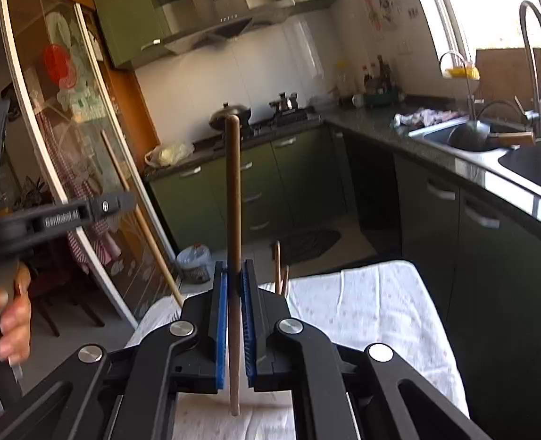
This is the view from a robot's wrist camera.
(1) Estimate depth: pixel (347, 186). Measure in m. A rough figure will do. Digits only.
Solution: 1.86
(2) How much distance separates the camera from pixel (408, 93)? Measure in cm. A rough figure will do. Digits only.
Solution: 155
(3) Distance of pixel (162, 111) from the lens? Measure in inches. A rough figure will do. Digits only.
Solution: 85
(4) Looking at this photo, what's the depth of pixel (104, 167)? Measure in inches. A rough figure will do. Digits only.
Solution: 54
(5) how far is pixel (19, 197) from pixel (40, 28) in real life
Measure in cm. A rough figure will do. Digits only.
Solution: 217
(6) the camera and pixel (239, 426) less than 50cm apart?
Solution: Yes
